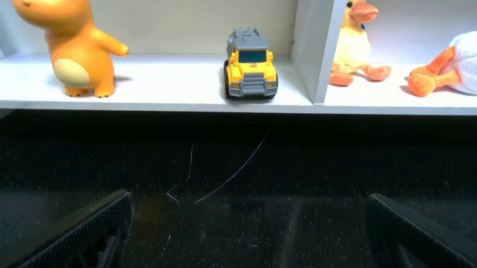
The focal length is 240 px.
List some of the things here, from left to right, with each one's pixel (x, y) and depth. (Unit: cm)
1. orange dinosaur figurine: [80, 52]; 27.4 cm
2. yellow toy truck: [250, 71]; 26.6 cm
3. yellow duck plush toy: [352, 51]; 33.5 cm
4. white plush toy: [455, 68]; 30.2 cm

